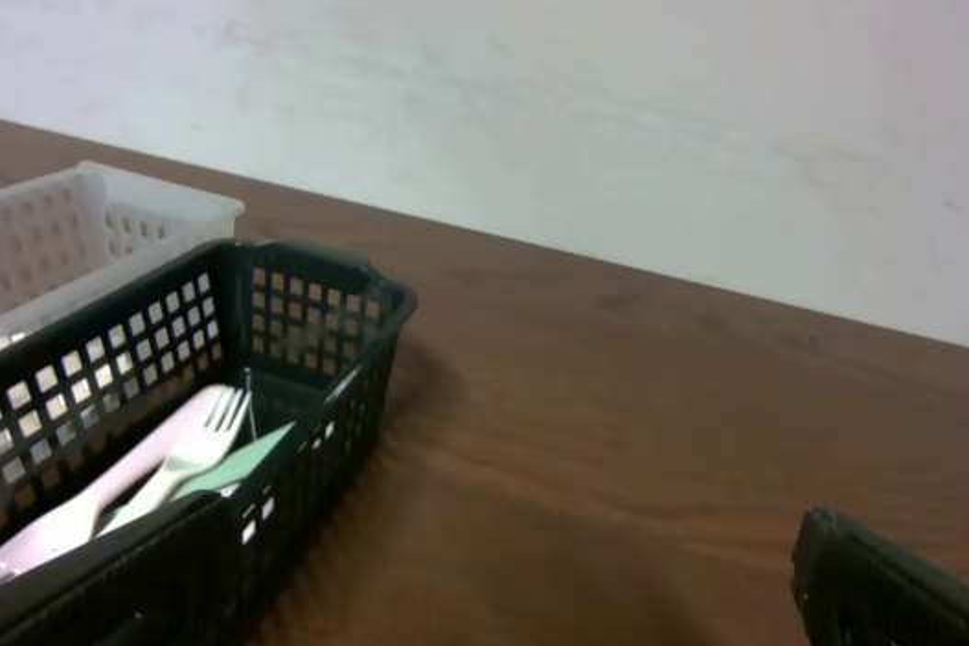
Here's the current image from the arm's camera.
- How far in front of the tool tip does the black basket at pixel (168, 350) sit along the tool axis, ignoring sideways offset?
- Close to 8.4 in.
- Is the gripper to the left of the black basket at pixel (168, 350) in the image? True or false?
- False
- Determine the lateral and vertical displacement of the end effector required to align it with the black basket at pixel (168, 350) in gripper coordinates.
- You'd move 7.3 in to the left and 2.8 in down.
